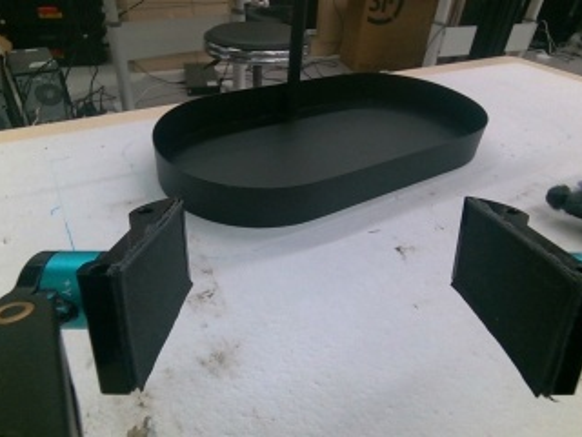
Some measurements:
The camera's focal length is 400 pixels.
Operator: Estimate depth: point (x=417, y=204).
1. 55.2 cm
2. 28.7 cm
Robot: 2
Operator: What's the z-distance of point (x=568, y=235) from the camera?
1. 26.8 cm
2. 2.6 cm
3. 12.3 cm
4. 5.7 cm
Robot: 1
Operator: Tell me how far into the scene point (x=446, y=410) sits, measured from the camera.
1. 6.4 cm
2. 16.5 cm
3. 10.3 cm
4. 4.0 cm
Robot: 2
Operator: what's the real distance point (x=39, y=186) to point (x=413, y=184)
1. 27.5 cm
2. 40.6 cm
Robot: 1
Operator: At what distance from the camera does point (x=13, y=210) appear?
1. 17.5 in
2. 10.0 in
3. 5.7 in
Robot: 2
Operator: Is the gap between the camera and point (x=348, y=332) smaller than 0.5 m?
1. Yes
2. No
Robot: 1
